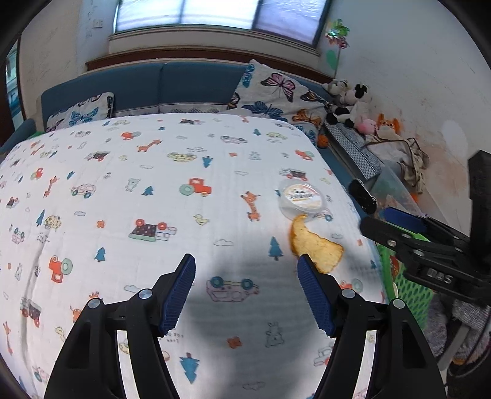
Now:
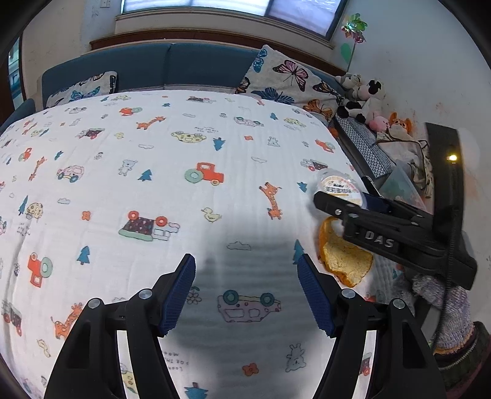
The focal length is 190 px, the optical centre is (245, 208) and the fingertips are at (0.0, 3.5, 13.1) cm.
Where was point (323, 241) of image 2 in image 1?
[293, 236]
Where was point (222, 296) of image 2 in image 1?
[209, 281]
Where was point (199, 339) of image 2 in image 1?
[191, 315]
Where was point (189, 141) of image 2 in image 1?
[182, 160]
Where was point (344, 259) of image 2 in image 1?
[317, 251]
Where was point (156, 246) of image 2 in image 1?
[159, 245]
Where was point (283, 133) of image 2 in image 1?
[264, 147]
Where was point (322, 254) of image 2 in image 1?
[293, 246]
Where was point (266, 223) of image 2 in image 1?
[246, 224]
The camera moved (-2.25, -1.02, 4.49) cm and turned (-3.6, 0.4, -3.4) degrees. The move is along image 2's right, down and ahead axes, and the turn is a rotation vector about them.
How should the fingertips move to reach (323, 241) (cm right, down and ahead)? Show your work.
Same point in image 1: (293, 236)
Lens distortion: too large to triangulate
Depth by eye: about 17.2 cm
Right of the camera: about 7.7 cm
Down from the camera: about 3.2 cm
Offset = (right, down, depth) - fingertips = (7.7, 3.2, 17.2) - (0.0, 3.5, 13.1) = (7.7, -0.3, 4.1) cm
Is that point where the fingertips would close? no
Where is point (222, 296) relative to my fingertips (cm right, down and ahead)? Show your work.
Same point in image 1: (209, 281)
Lens distortion: small
Corrected for the turn = (209, 281) rotated by (3.6, -0.4, 3.4) degrees = (205, 265)
Disparity in y = 265 - 296 = -31 px
Pixels from centre = 265 - 208 = 57 px
Depth = (focal length * move down - pixels from centre * move ahead) / disparity = (190 * (-1.02) - 57 * 4.49) / (-31) = (-193.8 - 255.93) / (-31) = -449.73 / (-31) = 14.5 cm
Right of the camera: about -1.9 cm
Down from the camera: about 7.2 cm
Offset = (right, down, depth) - fingertips = (-1.9, 7.2, 14.5) - (0.0, 3.5, 13.1) = (-1.9, 3.7, 1.4) cm
Is that point where the fingertips would close? no
